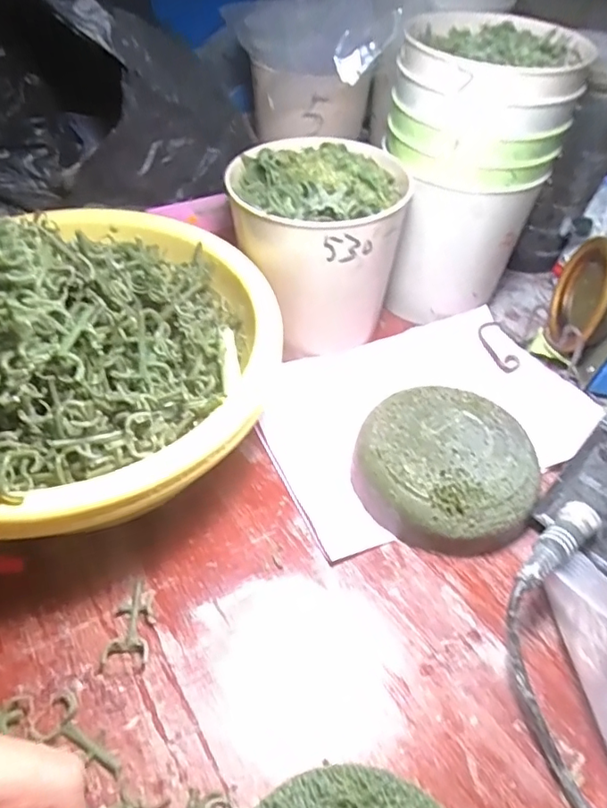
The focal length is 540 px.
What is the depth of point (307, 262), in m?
0.324
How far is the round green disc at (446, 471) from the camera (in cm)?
32.2
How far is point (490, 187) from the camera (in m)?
0.338
